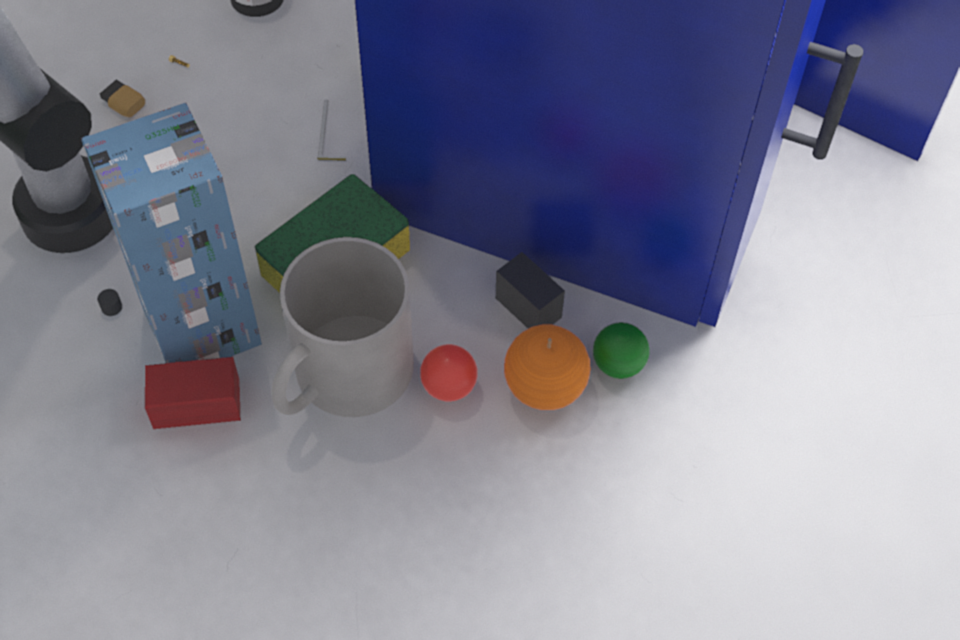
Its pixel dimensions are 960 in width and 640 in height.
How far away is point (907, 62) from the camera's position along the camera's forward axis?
1.10 m

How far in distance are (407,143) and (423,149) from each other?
13 mm

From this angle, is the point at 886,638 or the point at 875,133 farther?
the point at 875,133

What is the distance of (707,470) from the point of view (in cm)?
101.9

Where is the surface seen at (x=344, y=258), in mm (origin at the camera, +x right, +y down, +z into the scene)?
(-99, -45, 1015)

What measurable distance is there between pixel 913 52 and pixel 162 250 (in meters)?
0.60

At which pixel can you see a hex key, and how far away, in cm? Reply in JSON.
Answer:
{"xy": [322, 137], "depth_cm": 117.7}

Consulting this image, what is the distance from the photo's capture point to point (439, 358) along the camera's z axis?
3.342 ft

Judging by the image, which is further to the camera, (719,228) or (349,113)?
(349,113)

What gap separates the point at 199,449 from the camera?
102.4 cm

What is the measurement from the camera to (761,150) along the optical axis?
89.9cm

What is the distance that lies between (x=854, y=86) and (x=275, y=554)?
23.71 inches

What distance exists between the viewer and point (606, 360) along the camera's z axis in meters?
1.03

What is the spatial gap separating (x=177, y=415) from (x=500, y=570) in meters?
0.26

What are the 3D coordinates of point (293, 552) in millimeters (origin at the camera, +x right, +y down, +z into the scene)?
(-132, 164, 982)

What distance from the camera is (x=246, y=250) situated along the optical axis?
3.671 feet

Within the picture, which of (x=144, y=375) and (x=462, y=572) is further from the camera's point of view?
(x=144, y=375)

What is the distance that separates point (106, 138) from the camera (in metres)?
0.91
